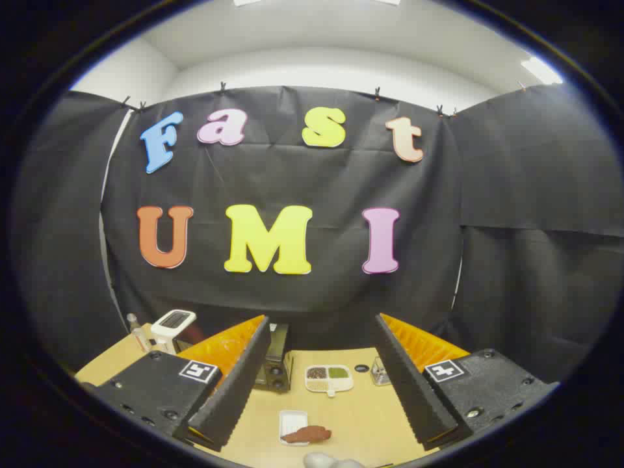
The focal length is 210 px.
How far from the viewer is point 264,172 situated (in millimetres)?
822

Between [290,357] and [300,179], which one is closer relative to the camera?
[290,357]

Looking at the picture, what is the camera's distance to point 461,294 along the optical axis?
2.574 feet

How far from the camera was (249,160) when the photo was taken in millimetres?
813

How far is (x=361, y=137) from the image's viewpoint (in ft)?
2.75

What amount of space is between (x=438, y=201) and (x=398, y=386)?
3.188ft

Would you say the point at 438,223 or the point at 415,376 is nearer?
the point at 415,376

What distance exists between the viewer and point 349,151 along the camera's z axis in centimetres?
83.7

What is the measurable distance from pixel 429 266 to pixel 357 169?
58.8cm

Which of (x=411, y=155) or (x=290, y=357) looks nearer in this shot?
(x=290, y=357)

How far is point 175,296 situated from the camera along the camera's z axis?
76.1 cm

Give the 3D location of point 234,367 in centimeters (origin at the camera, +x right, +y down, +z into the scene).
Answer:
(-3.9, 7.4, 7.6)

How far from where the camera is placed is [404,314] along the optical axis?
826 millimetres

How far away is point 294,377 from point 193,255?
68.4 centimetres

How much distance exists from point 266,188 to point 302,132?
12.79 inches

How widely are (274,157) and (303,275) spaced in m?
0.58

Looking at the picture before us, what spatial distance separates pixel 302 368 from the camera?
61.9cm

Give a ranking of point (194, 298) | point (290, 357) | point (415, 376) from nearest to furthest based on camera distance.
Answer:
point (415, 376) < point (290, 357) < point (194, 298)

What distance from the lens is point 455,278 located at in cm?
82.9

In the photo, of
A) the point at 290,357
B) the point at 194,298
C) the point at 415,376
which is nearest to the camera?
the point at 415,376

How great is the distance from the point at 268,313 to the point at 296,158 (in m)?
0.75

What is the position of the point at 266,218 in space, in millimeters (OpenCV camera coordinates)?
(-185, -71, 828)

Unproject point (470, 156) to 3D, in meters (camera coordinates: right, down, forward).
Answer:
(0.774, -0.451, 0.739)
